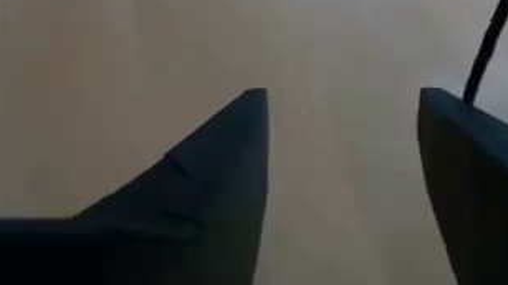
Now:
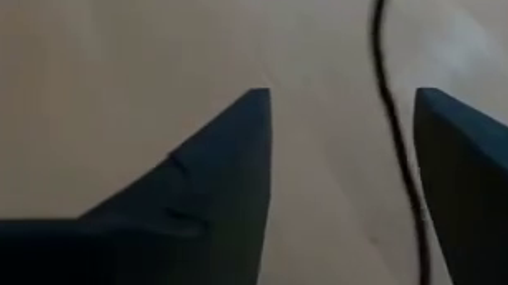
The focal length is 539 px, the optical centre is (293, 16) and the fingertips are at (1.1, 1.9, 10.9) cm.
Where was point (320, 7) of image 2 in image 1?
[356, 21]
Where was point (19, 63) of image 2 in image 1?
[56, 57]
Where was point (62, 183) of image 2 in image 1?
[79, 182]
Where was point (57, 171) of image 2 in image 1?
[78, 168]
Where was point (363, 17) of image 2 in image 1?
[399, 34]
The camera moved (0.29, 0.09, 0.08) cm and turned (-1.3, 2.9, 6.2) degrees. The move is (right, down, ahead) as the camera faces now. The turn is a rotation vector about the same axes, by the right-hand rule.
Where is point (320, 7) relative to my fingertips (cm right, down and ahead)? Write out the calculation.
In image 1: (356, 21)
Lens distortion: small
Corrected for the turn = (356, 21) rotated by (1.3, -2.9, -6.2) degrees = (328, 3)
Disparity in x = 328 - 320 = 8 px, too small to triangulate
Estimated depth ≈ 19.0 cm
Right of the camera = (x - centre x) · depth / focal length = (320 - 293) · 19.0 / 539 = 1.0 cm
Down from the camera = (y - centre y) · depth / focal length = (7 - 16) · 19.0 / 539 = -0.3 cm
Offset = (right, down, depth) - fingertips = (1.0, -0.3, 19.0) - (1.1, 1.9, 10.9) = (-0.1, -2.2, 8.1) cm
If I closed now, would that point be between the fingertips? no
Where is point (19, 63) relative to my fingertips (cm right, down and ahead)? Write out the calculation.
In image 1: (56, 57)
Lens distortion: small, but the shift is too small to rely on once the turn is undone
Estimated depth ≈ 14.5 cm
Right of the camera = (x - centre x) · depth / focal length = (19 - 293) · 14.5 / 539 = -7.4 cm
Down from the camera = (y - centre y) · depth / focal length = (63 - 16) · 14.5 / 539 = 1.3 cm
Offset = (right, down, depth) - fingertips = (-7.4, 1.3, 14.5) - (1.1, 1.9, 10.9) = (-8.5, -0.6, 3.6) cm
If I closed now, would that point be between the fingertips? no
